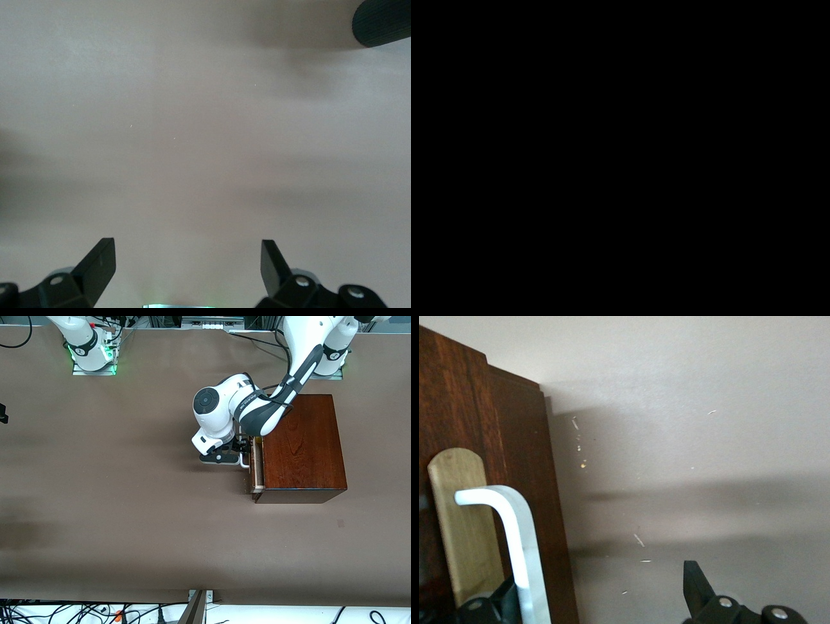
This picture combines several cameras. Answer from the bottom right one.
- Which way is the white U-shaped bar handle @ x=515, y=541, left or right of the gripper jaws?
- Left
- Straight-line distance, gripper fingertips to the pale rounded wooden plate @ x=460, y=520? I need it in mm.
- 92 mm
